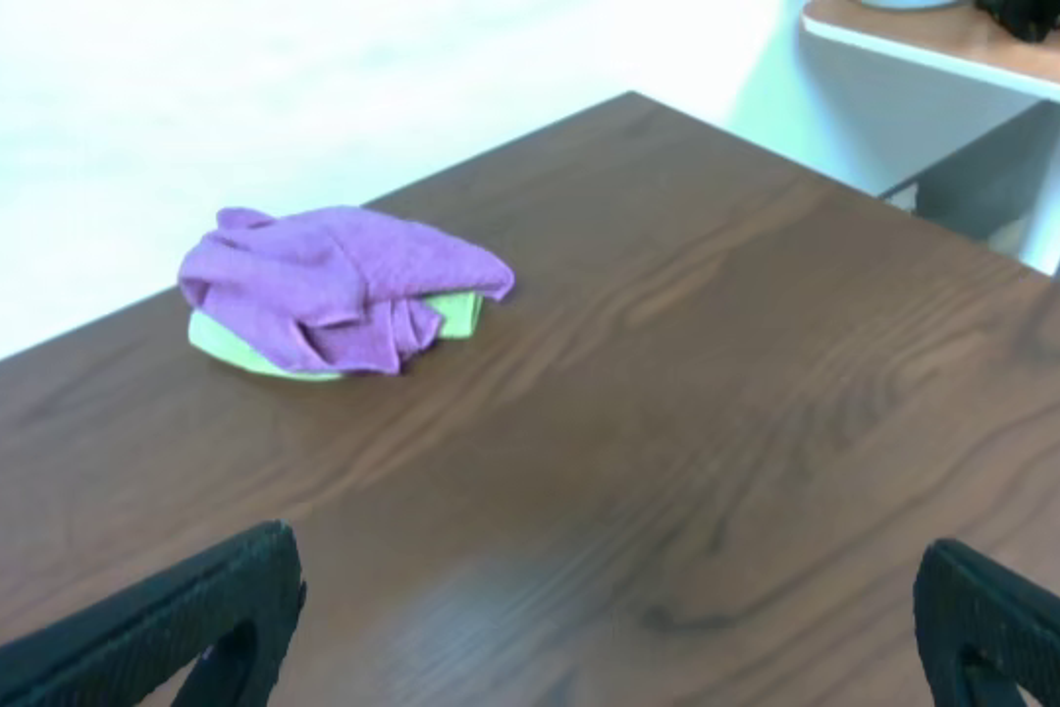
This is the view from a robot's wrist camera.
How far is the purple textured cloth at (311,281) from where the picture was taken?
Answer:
43.8 cm
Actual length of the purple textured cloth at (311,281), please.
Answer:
22.9 cm
